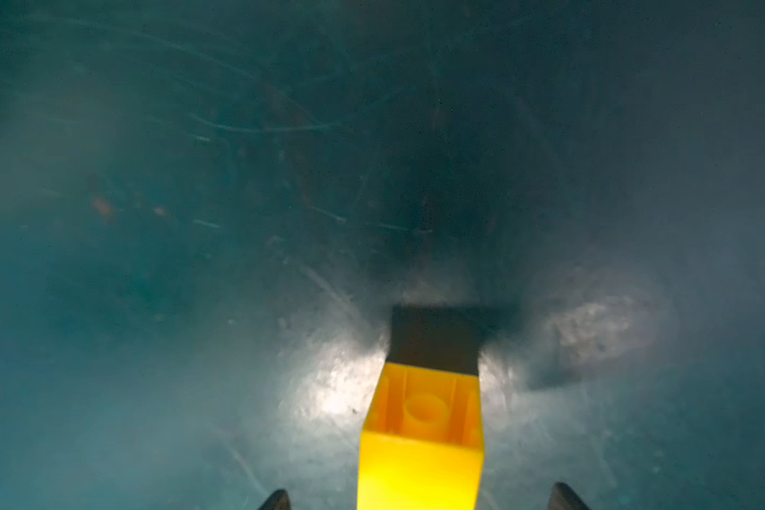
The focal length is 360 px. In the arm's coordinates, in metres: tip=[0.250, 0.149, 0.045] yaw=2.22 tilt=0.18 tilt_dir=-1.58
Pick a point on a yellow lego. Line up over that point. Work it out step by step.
Yellow lego: at (422, 452)
Spot straight below the gripper: (409, 495)
Error right in the picture ≈ 0.004 m
Error up in the picture ≈ 0.015 m
Picture right, in the arm's axes = (cos(yaw), sin(yaw)) = (cos(2.22), sin(2.22)) = (-0.605, 0.797)
Picture up, in the arm's axes = (-sin(yaw), cos(yaw)) = (-0.797, -0.605)
Move = error right × picture right + error up × picture up = 0.004 × (-0.605, 0.797) + 0.015 × (-0.797, -0.605) = (-0.014, -0.006) m
Goal = tip + move = (0.250, 0.149) + (-0.014, -0.006) = (0.236, 0.143) m
Distance to move = √((-0.014)² + (-0.006)²) = 0.015 m
Already lined up (within 0.02 m)? 0.015 < 0.02, so yes
